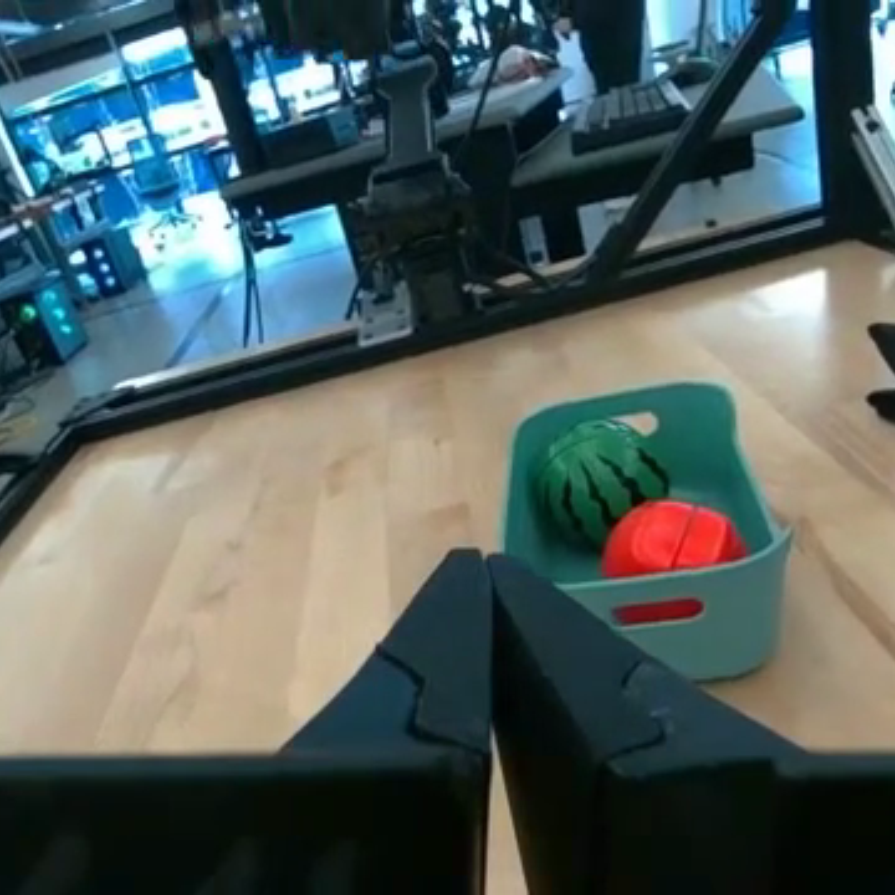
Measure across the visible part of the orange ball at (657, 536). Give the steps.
Physical size: about 4.6 cm
Edges: (607, 542), (735, 528)
Size in the image = sqrt((735 - 607)^2 + (542 - 528)^2) = 129 px
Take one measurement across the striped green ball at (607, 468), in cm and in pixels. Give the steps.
Physical size: about 5.5 cm
Edges: (548, 515), (644, 440)
Size in the image = sqrt((644 - 548)^2 + (515 - 440)^2) = 122 px
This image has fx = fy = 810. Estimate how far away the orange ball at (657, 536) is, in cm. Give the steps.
Depth = focal length * physical size / size in the image = 810 * 4.6 / 129 = 28.9 cm
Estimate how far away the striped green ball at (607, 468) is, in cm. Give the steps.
Depth = focal length * physical size / size in the image = 810 * 5.5 / 122 = 36.5 cm
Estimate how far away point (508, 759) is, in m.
0.091
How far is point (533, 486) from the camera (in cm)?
38.0
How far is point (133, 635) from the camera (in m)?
0.438
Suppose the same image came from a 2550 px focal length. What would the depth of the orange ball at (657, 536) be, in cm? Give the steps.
Depth = focal length * physical size / size in the image = 2550 * 4.6 / 129 = 90.9 cm
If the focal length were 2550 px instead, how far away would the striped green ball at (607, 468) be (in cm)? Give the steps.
Depth = focal length * physical size / size in the image = 2550 * 5.5 / 122 = 115.0 cm
